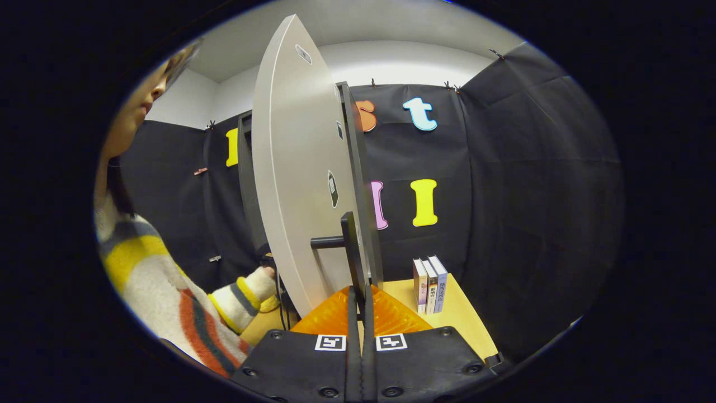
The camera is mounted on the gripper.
**Find the difference in distance from the camera, the surface at 410,234 versus the surface at 369,221.**
21 inches.

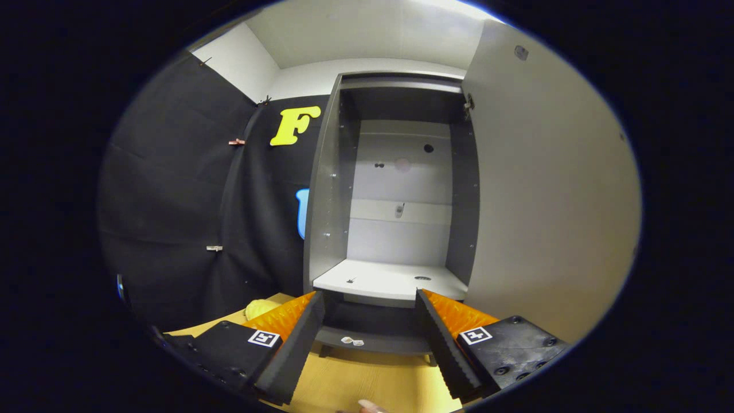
**Find the difference in distance from the camera, the surface at 284,258 versus the surface at 307,274.**
17 inches.

